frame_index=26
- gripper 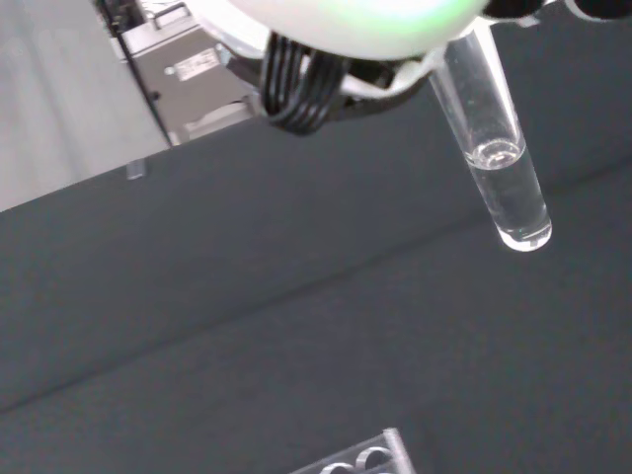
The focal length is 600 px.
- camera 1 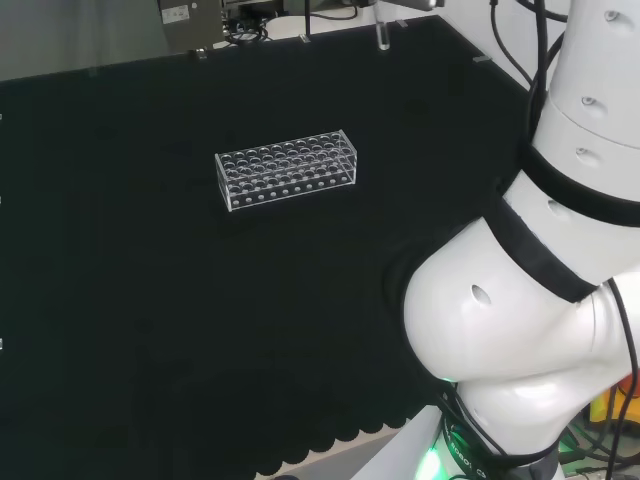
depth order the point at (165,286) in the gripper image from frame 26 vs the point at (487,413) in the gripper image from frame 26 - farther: The point at (165,286) in the gripper image from frame 26
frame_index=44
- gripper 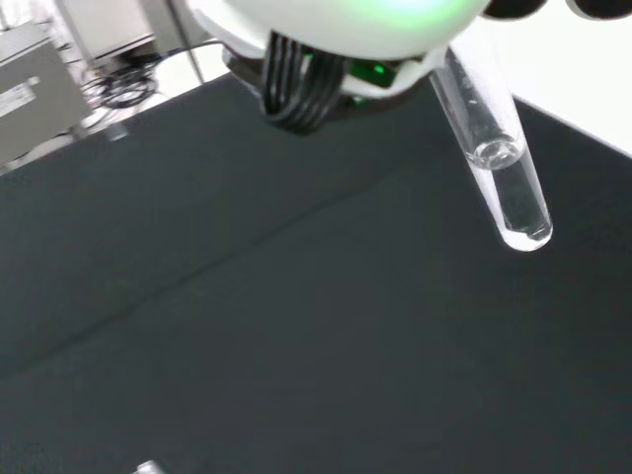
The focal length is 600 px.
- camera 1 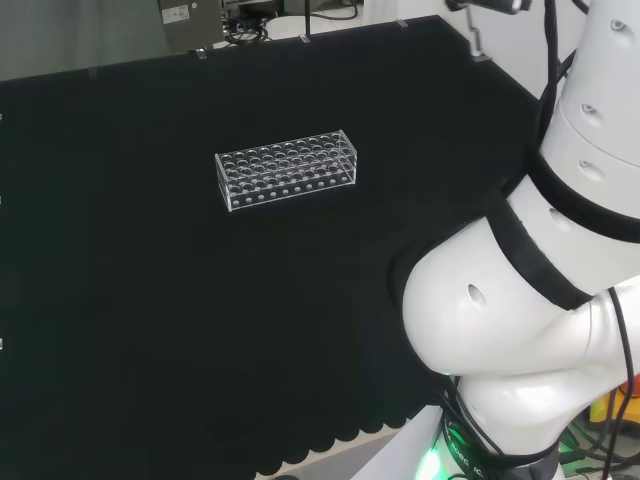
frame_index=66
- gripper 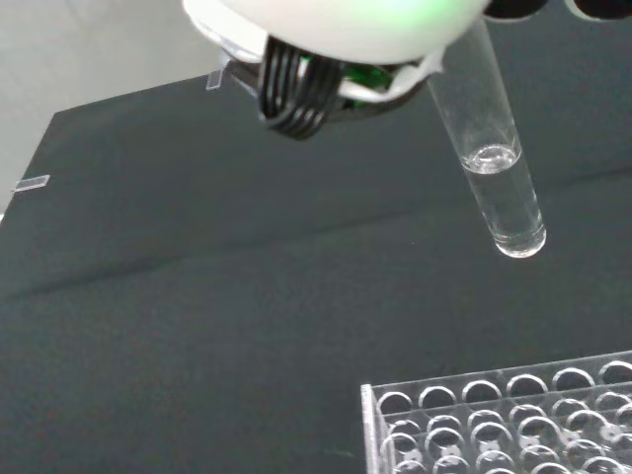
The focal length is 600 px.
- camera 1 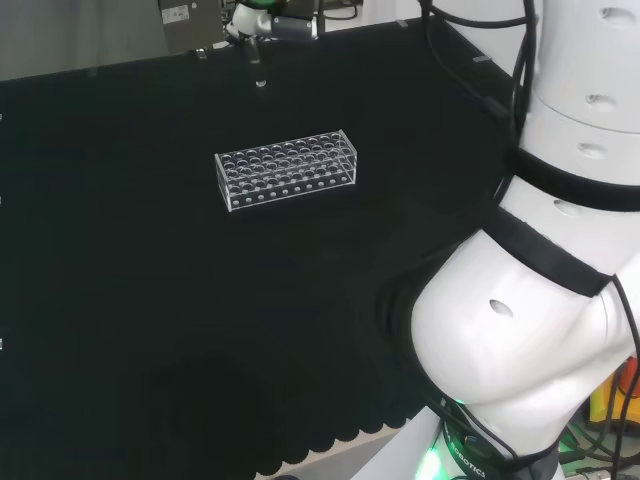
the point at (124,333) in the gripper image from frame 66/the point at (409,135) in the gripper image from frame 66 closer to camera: The point at (124,333) in the gripper image from frame 66
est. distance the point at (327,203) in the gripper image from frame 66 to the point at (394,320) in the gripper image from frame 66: 6.1 in
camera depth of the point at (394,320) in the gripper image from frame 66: 18.4 in
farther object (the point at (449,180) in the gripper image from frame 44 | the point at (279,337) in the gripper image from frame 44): The point at (449,180) in the gripper image from frame 44
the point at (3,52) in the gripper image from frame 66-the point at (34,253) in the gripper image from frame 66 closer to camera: The point at (34,253) in the gripper image from frame 66
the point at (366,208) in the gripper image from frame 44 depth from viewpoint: 24.4 in
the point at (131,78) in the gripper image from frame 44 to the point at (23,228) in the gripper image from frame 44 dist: 70.1 in
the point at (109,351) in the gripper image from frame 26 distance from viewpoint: 22.4 in
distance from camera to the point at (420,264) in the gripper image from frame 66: 19.6 in
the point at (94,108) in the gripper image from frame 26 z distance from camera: 68.9 in
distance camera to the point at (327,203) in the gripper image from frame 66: 22.7 in
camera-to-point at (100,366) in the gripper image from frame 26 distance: 22.0 in
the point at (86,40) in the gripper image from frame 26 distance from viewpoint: 83.2 in
